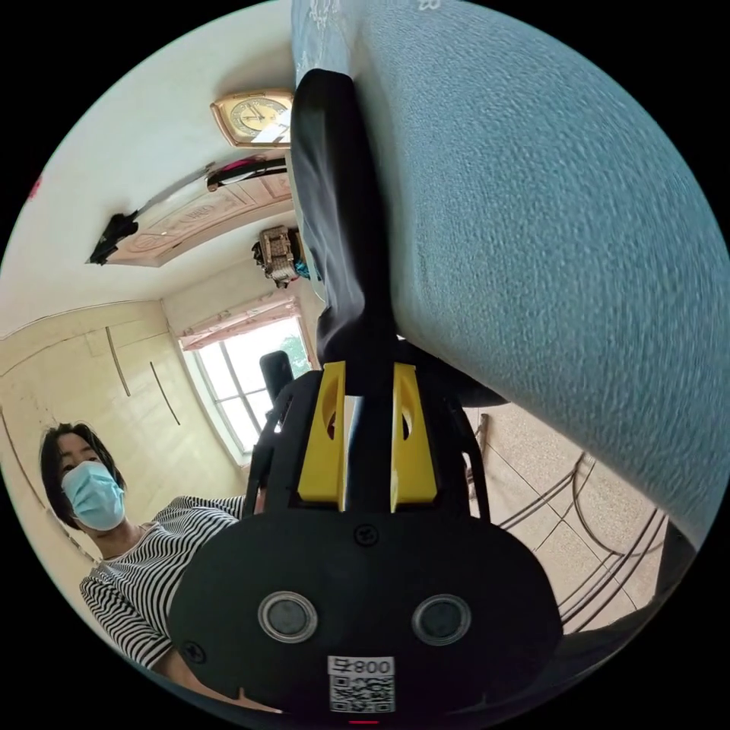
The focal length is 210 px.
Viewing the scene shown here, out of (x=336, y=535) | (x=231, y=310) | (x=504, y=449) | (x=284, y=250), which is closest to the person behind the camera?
(x=336, y=535)

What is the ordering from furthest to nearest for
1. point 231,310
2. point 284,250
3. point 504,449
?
point 231,310, point 284,250, point 504,449

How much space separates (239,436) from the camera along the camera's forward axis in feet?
14.497

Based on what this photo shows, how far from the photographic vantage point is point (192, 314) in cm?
300.8

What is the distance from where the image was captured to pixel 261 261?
2.326m

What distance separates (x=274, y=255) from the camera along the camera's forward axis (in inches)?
88.95

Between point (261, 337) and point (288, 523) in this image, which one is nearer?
point (288, 523)

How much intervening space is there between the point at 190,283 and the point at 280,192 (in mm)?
2539

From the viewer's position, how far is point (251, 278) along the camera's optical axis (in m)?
3.068

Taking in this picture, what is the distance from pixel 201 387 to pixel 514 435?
4.971 m

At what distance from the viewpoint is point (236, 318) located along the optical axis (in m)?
3.192

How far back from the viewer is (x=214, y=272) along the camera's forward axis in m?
2.871

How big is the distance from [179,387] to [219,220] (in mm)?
3127

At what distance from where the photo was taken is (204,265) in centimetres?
240.1

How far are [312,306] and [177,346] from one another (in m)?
2.759

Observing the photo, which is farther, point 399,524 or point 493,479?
point 493,479

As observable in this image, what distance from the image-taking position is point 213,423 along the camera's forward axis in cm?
379.6

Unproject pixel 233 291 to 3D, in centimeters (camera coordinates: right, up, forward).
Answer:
(-230.3, 135.5, 306.8)

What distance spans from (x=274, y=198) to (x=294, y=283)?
1.626m

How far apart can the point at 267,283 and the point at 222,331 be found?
1.188m

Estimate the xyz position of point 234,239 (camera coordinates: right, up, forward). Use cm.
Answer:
(-168.3, 165.9, 207.2)

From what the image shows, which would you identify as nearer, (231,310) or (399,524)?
(399,524)

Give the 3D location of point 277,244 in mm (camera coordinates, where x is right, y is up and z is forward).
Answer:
(-1127, 1564, 2231)
